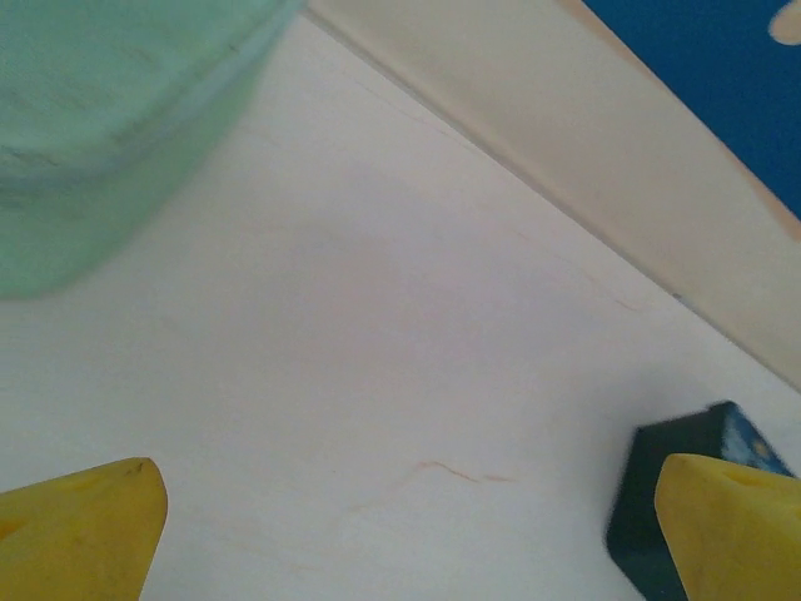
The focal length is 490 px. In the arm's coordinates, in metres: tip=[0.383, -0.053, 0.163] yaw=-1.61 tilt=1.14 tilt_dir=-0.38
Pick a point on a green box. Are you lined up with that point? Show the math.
Green box: pixel (102, 127)
Spot straight below the gripper: (195, 545)
Gap right in the picture: about -0.076 m
Gap up in the picture: about 0.101 m
Picture right, in the arm's axes = (cos(yaw), sin(yaw)) = (cos(-1.61), sin(-1.61)) = (-0.039, -0.999)
Picture up, in the arm's axes = (-sin(yaw), cos(yaw)) = (0.999, -0.039)
Move = gap right * picture right + gap up * picture up = -0.076 * (-0.039, -0.999) + 0.101 * (0.999, -0.039) = (0.104, 0.072) m
New position = tip + move = (0.383, -0.053) + (0.104, 0.072) = (0.487, 0.019) m
Distance to move = sqrt(0.104^2 + 0.072^2) = 0.126 m
Lined up (within 0.02 m)? 0.126 >= 0.02, so no
